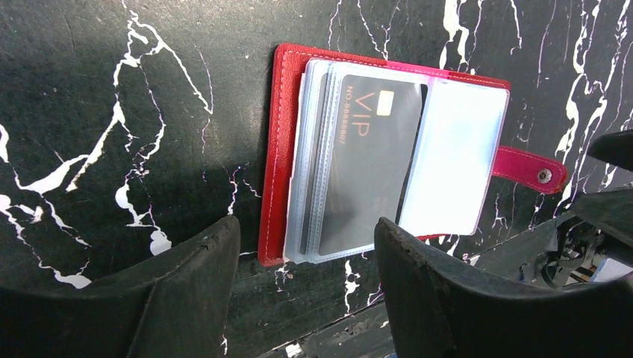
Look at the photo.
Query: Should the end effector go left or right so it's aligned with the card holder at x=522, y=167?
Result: Right
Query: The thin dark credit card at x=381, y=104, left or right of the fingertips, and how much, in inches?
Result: 1.3 in right
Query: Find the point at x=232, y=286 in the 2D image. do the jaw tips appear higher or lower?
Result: Higher
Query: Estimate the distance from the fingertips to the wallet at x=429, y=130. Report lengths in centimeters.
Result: Approximately 8.2 cm
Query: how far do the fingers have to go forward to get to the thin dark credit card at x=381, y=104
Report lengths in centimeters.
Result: Approximately 3.8 cm
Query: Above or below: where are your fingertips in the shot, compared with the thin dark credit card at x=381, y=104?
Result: Below
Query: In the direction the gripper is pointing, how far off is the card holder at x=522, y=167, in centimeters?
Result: Approximately 5.4 cm
